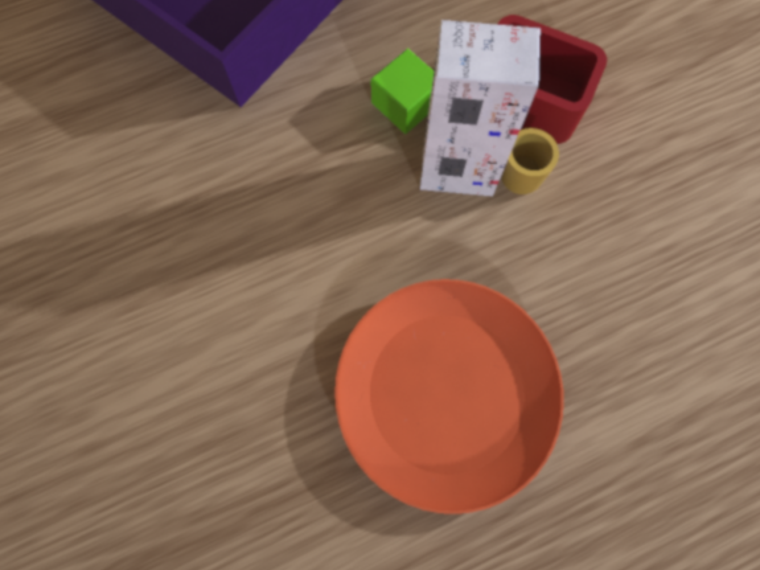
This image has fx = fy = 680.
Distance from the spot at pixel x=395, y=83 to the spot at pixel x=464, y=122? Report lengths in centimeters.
About 10.4 cm

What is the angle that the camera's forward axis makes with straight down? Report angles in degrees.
About 14°

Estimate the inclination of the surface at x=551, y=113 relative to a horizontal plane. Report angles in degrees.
About 90°

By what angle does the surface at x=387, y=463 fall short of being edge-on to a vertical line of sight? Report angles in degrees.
About 62°

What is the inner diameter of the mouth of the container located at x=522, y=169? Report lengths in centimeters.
About 2.7 cm

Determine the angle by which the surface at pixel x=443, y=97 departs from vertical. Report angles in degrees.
About 0°

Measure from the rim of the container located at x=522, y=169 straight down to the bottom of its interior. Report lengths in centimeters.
About 3.3 cm

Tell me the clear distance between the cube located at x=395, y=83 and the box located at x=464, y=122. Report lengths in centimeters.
About 1.6 cm

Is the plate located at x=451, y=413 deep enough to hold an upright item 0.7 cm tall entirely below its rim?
Yes

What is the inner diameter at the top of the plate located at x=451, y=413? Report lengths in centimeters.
About 13.9 cm

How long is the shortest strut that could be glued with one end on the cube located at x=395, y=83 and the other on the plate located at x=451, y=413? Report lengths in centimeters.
About 11.6 cm

